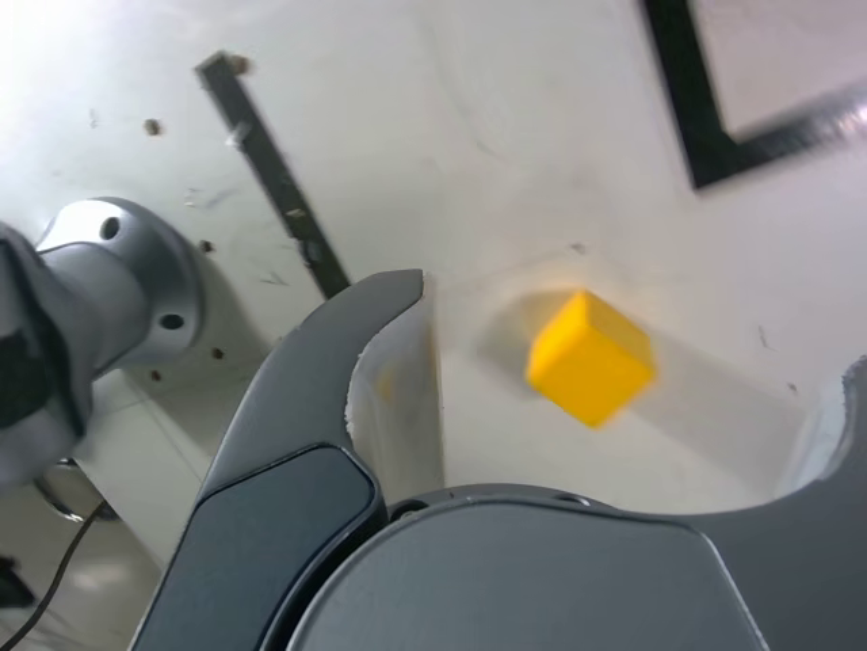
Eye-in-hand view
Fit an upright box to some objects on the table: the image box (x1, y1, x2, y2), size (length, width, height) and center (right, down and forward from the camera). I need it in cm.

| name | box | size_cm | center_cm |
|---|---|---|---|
| yellow cube | [526, 292, 656, 427] | [4.4, 4.4, 3.6] | [7.4, 1.3, 25.1] |

